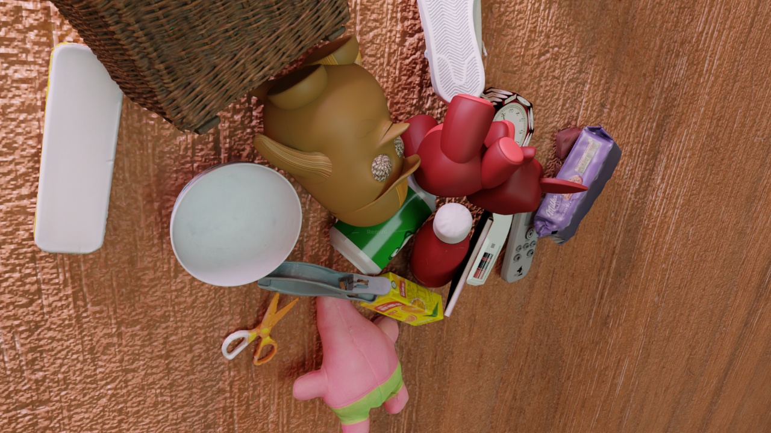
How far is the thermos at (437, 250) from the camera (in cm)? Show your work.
Edge pixels: (464, 206), (419, 283)
True size across the line of sight: about 11.9 cm
Size in pixels = sqrt((464 - 419)^2 + (283 - 206)^2) = 89 px
Focal length: about 550 px
Depth = focal length * true size / size in pixels = 550 * 11.9 / 89 = 73.5 cm
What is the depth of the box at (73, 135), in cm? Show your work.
Edge pixels: (89, 47), (66, 252)
True size across the line of sight: about 20.3 cm
Size in pixels = sqrt((89 - 66)^2 + (252 - 47)^2) = 206 px
Depth = focal length * true size / size in pixels = 550 * 20.3 / 206 = 54.2 cm
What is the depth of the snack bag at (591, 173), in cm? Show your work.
Edge pixels: (605, 130), (539, 237)
True size across the line of sight: about 21.1 cm
Size in pixels = sqrt((605 - 539)^2 + (237 - 130)^2) = 126 px
Depth = focal length * true size / size in pixels = 550 * 21.1 / 126 = 92.1 cm
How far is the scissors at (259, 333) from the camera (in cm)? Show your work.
Edge pixels: (228, 359), (297, 298)
True size across the line of sight: about 12.2 cm
Size in pixels = sqrt((297 - 228)^2 + (359 - 298)^2) = 92 px
Depth = focal length * true size / size in pixels = 550 * 12.2 / 92 = 72.9 cm
